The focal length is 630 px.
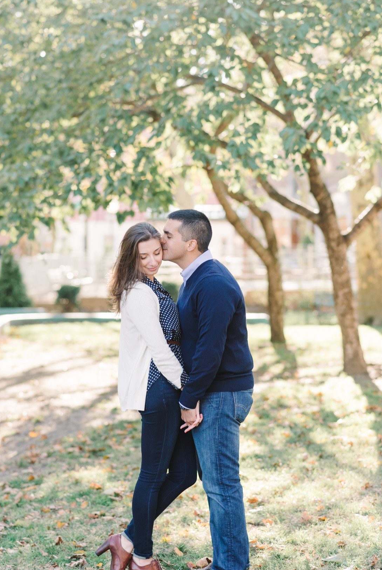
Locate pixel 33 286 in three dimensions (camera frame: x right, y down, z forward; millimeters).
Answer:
(-5147, 64, 20490)

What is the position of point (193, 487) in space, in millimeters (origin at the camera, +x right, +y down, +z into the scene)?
(22, 1700, 5266)

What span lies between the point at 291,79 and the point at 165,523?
8.37 metres

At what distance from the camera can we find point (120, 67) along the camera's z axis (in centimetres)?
794

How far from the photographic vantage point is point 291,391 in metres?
8.62

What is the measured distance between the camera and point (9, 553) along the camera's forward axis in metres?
4.05

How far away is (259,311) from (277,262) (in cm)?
697

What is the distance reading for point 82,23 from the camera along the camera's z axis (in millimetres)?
7934

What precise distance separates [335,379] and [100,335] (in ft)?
21.1

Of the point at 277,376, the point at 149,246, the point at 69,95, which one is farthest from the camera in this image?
the point at 277,376

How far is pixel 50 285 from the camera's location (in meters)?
20.7

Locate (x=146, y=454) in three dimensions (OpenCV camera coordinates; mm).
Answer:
(-239, 916, 3393)

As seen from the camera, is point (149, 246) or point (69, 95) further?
point (69, 95)

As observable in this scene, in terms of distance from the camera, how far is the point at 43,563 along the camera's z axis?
392 cm

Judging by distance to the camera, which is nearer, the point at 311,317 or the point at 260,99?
the point at 260,99

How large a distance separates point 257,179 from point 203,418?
6729mm

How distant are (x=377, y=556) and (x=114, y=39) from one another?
18.8 feet

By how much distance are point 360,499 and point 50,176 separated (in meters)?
5.05

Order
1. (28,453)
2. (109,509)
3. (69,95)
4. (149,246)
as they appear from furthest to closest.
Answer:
1. (69,95)
2. (28,453)
3. (109,509)
4. (149,246)

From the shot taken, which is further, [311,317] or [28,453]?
[311,317]

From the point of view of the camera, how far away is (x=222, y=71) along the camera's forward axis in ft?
22.9

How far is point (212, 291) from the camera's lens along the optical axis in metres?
3.19

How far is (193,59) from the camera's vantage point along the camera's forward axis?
7895mm
